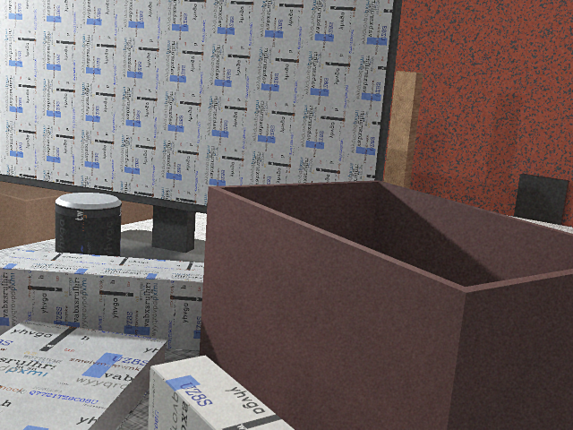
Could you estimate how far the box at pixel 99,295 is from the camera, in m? 0.649 m.
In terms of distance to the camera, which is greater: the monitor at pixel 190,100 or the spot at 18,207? The spot at 18,207.
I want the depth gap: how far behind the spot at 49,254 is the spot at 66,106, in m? 0.273 m.
